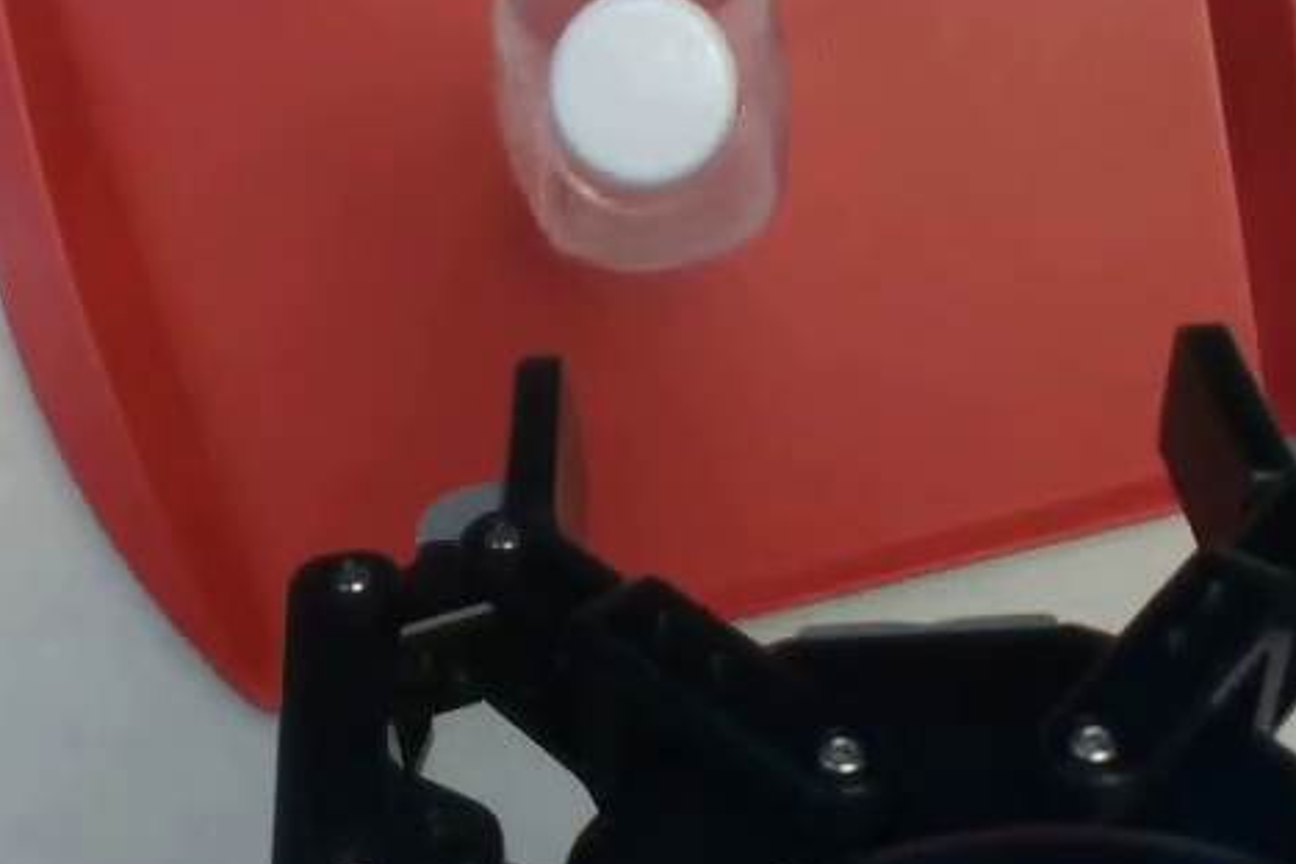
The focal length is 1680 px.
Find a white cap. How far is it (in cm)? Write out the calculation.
Location: (643, 73)
Edges: (549, 87), (735, 87)
Size in pixels = 735 - 549 = 186 px
Real size ≈ 3.2 cm
Distance = focal length · real size / size in pixels = 1680 · 3.2 / 186 = 28.9 cm
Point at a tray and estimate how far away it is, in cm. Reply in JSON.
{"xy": [1081, 142], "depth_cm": 50.4}
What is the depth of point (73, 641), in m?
0.546
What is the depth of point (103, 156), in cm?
49.9
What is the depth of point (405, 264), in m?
0.512
